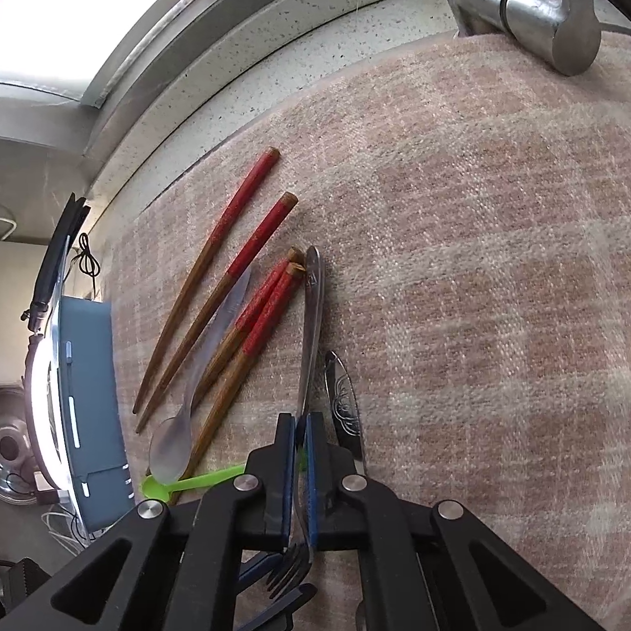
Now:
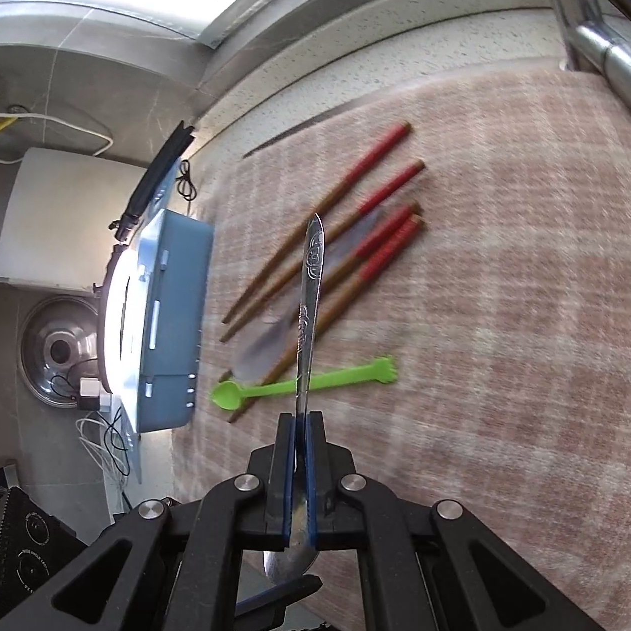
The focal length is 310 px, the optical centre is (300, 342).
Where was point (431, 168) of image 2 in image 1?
[304, 198]
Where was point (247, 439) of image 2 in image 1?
hidden
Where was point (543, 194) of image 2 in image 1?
[451, 196]
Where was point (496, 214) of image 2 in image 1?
[393, 238]
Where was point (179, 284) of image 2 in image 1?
[88, 375]
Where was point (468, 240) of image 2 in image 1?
[362, 282]
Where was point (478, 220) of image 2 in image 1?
[370, 252]
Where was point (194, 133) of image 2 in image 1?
[88, 203]
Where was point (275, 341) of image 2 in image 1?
[182, 431]
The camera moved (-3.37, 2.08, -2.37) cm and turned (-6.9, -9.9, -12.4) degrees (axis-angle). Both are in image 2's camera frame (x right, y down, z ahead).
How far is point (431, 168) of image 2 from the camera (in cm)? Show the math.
In image 1: (304, 198)
Lens distortion: too large to triangulate
Estimated depth ≈ 14.1 cm
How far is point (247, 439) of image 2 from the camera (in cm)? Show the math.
In image 1: hidden, so can't triangulate
Estimated depth ≈ 24.9 cm
